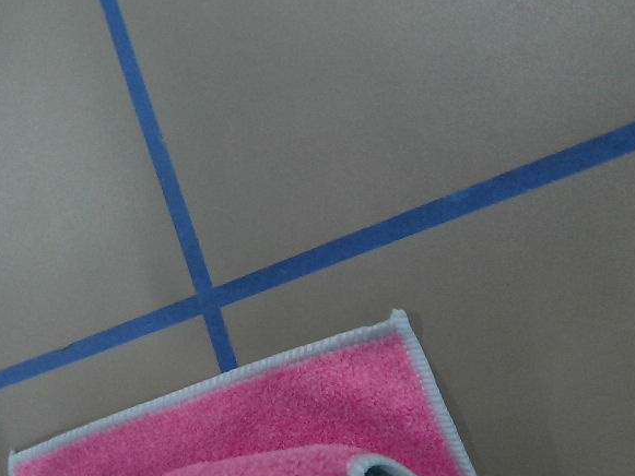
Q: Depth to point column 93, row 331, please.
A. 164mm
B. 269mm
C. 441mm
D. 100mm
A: B. 269mm
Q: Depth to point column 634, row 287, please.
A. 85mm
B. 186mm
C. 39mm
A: B. 186mm
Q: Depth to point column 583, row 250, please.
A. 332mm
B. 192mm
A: B. 192mm
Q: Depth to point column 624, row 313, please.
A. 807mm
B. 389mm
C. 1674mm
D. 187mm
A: D. 187mm
